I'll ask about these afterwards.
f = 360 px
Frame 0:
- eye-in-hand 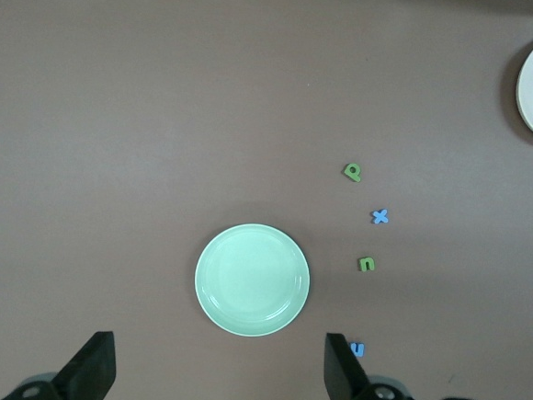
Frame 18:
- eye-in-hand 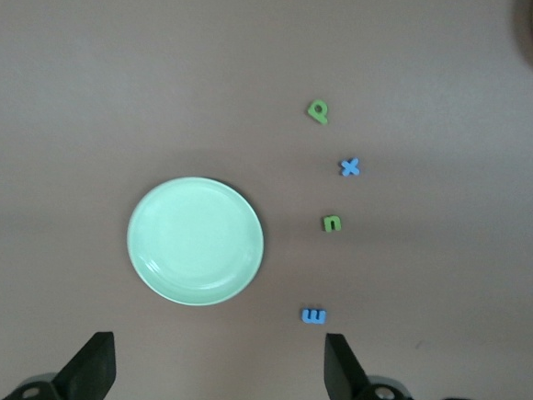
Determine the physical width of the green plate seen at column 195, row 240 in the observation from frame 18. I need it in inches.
Width-wise, the green plate seen at column 195, row 240 in the observation from frame 18 comes in at 8.0 inches.
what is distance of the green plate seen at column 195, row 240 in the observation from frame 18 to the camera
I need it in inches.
Measured from the camera, the green plate seen at column 195, row 240 in the observation from frame 18 is 21.6 inches away.
